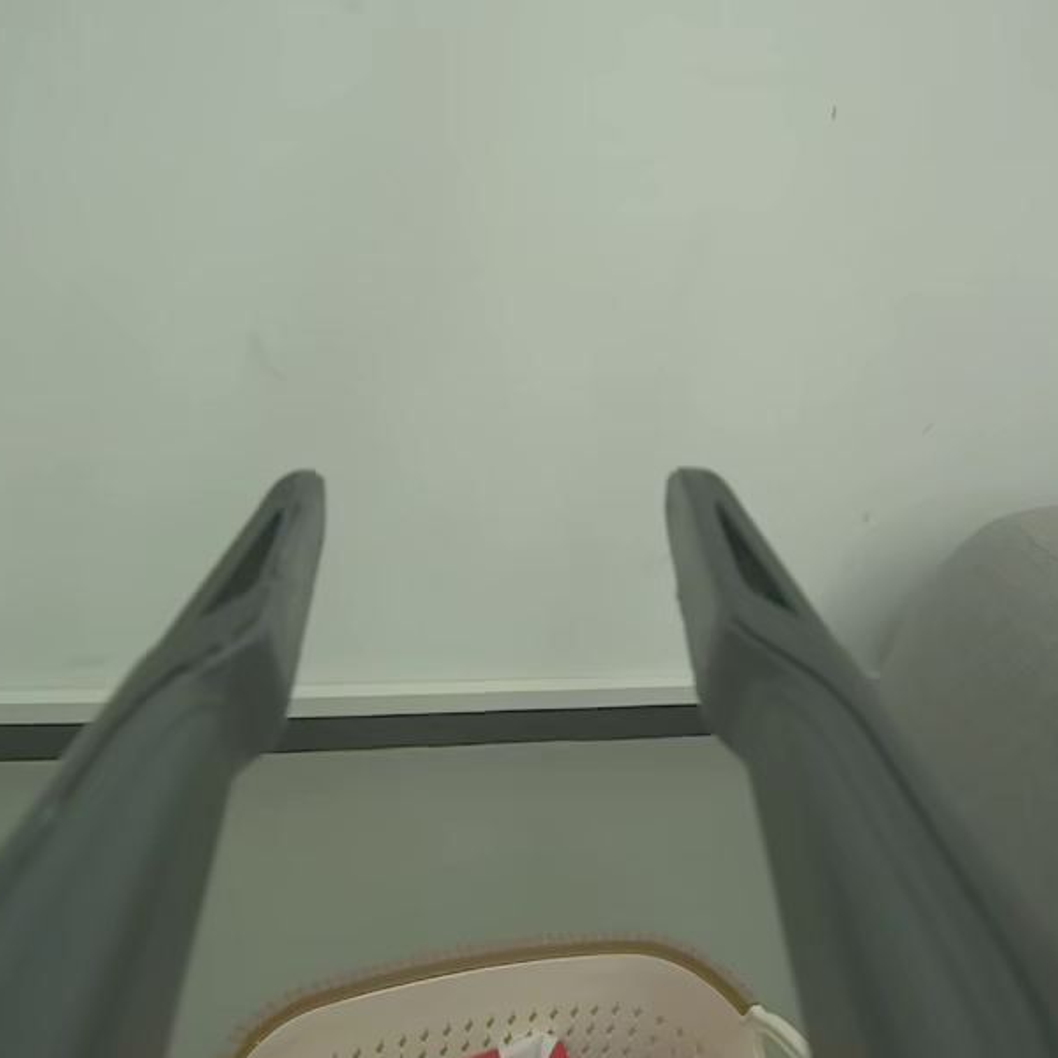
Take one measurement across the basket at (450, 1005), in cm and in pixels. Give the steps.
Real size ≈ 25.5 cm
Opposite edges: (281, 1005), (762, 1005)
Size in the image = 762 − 281 = 481 px
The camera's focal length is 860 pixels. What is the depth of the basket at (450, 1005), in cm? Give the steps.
Depth = focal length × real size ÷ size in the image = 860 × 25.5 ÷ 481 = 45.6 cm
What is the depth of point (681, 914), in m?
0.661
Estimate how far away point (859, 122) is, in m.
0.625
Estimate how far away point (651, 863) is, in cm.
70.3
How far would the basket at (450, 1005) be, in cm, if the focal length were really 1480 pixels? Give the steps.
Depth = focal length × real size ÷ size in the image = 1480 × 25.5 ÷ 481 = 78.5 cm
